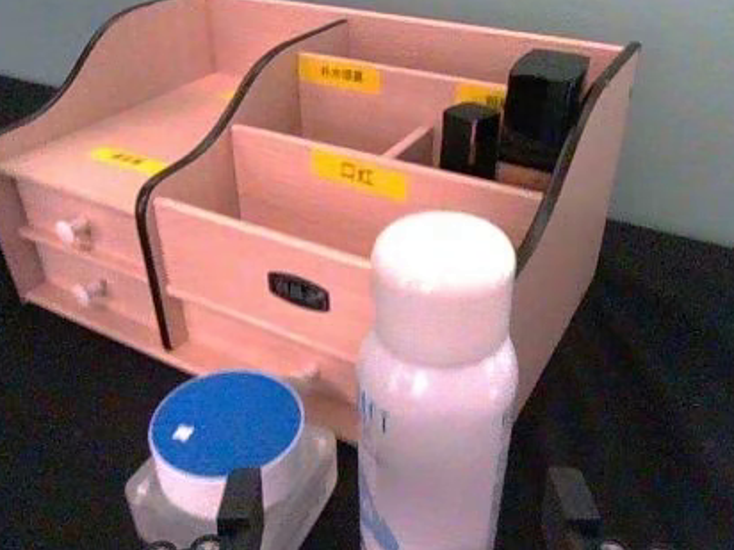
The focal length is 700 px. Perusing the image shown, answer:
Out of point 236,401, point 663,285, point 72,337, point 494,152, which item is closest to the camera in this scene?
point 236,401

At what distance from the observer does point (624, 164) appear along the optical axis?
18.37 inches

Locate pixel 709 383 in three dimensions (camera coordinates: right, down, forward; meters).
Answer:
(0.166, 0.053, 0.337)

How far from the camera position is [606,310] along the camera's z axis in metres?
0.385

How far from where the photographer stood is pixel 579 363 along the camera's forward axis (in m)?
0.351

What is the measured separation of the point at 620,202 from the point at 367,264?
280 mm

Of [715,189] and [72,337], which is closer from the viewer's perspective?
[72,337]

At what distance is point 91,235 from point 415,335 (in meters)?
0.240

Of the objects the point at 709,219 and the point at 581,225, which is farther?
the point at 709,219

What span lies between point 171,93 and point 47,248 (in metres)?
0.131

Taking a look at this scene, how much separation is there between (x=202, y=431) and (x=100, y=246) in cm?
15.3

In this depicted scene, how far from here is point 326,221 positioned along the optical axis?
33.9 cm

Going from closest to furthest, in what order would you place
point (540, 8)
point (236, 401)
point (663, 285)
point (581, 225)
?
point (236, 401) < point (581, 225) < point (663, 285) < point (540, 8)

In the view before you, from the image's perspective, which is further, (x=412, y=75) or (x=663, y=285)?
(x=663, y=285)

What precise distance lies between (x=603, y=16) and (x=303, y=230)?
0.774 feet

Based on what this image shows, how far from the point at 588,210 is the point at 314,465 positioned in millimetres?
182

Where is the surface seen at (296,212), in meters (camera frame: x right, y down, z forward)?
(-0.035, -0.031, 0.346)

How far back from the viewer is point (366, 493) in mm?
210

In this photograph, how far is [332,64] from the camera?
367mm

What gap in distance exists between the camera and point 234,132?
0.342 m

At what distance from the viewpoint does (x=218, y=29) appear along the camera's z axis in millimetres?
461

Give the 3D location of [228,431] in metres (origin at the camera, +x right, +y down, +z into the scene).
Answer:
(-0.047, 0.054, 0.242)

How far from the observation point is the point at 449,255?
0.542ft
